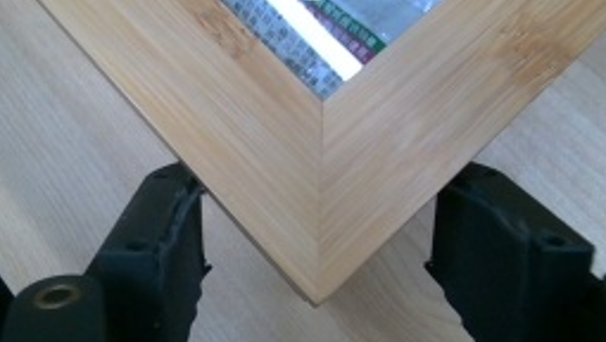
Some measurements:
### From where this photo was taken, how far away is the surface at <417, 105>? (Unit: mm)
87

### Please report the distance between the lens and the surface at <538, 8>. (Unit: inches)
3

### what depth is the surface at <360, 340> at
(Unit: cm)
18

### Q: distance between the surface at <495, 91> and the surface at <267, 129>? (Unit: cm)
4

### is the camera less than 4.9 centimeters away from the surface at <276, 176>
No.

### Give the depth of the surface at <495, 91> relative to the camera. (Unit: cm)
9

